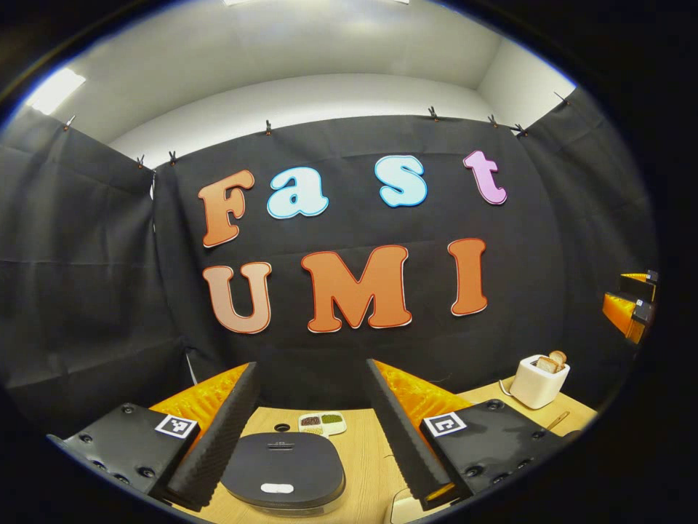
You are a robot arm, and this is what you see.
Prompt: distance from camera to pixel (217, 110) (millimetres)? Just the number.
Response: 1158

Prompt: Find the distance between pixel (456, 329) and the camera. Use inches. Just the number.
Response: 30.7

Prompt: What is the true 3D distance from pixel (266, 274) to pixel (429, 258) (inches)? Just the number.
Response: 23.9

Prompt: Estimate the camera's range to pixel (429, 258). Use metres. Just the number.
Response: 0.811

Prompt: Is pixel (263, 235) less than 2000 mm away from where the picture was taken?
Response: Yes.

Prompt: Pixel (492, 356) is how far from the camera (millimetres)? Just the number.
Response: 757

